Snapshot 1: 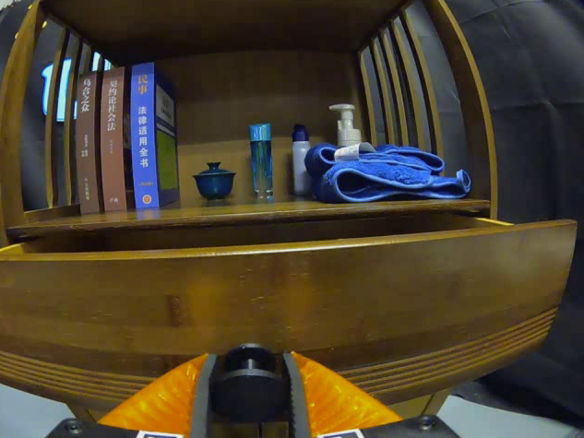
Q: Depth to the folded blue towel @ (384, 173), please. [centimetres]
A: 31.4
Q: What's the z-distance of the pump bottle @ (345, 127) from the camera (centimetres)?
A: 52.5
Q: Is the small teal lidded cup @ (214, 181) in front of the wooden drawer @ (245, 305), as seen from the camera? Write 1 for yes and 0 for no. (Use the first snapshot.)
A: 0
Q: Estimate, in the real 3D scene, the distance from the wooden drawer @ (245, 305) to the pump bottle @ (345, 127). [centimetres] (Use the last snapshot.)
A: 47.4
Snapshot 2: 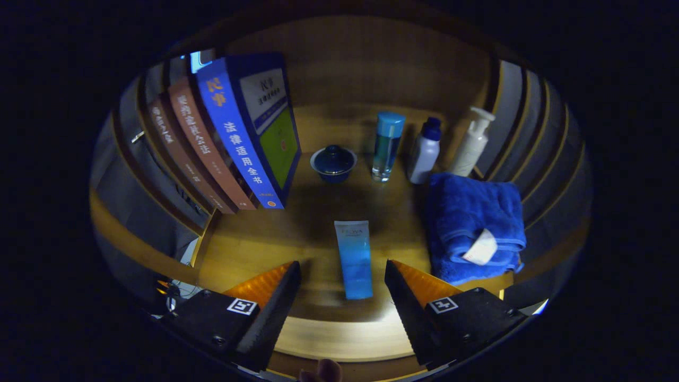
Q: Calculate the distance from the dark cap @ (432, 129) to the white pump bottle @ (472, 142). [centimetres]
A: 8.8
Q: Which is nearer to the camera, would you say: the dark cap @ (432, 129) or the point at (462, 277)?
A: point at (462, 277)
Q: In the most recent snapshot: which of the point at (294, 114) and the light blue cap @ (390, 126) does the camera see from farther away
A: point at (294, 114)
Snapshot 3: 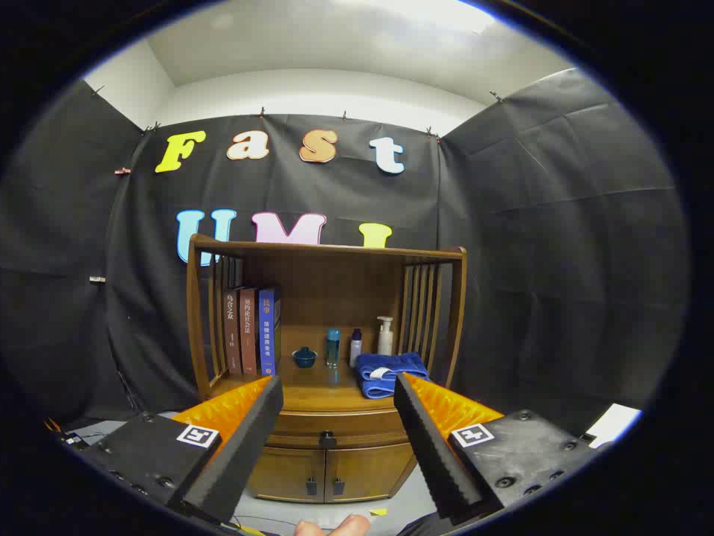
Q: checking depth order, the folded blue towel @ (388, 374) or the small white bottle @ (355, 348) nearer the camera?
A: folded blue towel
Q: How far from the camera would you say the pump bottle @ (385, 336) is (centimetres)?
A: 71.0
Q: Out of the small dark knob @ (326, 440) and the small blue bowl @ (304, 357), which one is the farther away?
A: small blue bowl
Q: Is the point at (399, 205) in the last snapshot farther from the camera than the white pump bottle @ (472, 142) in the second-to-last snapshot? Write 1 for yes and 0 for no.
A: 1
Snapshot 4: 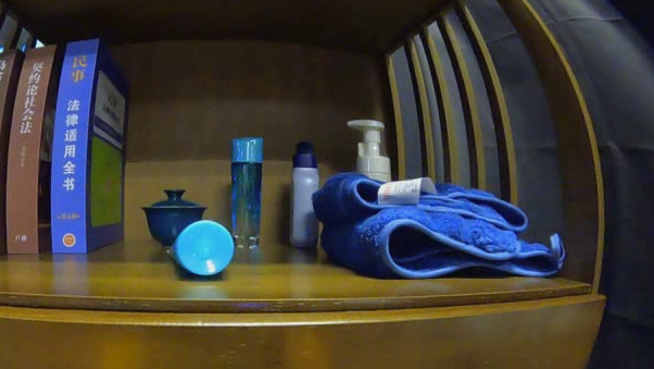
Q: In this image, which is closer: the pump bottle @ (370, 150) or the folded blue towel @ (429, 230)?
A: folded blue towel
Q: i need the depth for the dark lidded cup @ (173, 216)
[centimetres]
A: 34.6
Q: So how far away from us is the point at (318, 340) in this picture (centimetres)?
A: 12.5
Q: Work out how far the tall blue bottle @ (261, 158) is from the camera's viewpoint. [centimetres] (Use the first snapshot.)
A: 49.6
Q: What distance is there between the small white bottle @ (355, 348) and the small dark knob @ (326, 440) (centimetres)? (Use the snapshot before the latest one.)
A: 33.1
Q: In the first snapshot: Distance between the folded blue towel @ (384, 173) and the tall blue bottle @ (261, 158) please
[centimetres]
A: 24.4
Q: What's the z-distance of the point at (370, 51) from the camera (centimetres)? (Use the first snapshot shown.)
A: 51.3
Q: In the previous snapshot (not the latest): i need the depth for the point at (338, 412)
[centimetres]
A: 42.4
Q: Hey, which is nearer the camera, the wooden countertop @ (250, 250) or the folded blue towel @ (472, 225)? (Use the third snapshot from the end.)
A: folded blue towel
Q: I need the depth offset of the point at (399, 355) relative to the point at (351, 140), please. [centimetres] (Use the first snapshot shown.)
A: -37.5
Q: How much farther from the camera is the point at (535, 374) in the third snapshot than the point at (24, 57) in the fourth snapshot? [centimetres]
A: 37.1
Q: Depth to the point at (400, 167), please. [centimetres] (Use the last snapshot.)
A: 54.2
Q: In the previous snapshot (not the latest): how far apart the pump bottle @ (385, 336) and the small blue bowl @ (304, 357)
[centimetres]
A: 25.2
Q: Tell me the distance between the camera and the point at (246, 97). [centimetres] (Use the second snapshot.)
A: 13.3
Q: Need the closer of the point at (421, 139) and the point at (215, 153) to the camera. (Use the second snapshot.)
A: point at (215, 153)
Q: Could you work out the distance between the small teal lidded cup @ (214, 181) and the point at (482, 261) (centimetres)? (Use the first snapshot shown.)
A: 41.1
